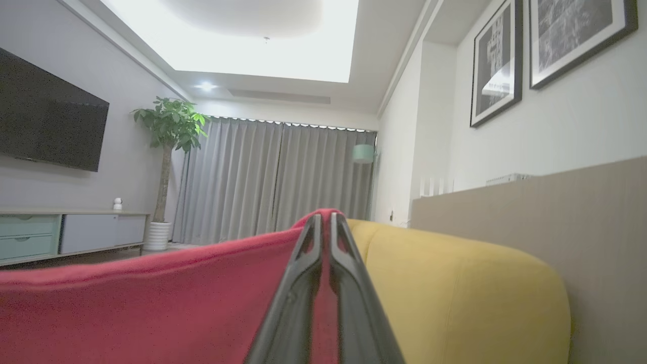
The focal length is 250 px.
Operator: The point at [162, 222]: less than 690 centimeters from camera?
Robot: yes
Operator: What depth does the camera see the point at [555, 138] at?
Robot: Approximately 95.2 centimeters.
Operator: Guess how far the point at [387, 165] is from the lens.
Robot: About 289.8 centimeters from the camera.
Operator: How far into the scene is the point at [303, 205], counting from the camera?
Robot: It's about 395.4 centimeters away.
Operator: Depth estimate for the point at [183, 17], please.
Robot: Estimated at 231.9 centimeters.
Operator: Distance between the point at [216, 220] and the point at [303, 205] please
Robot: Looks like 141.1 centimeters.
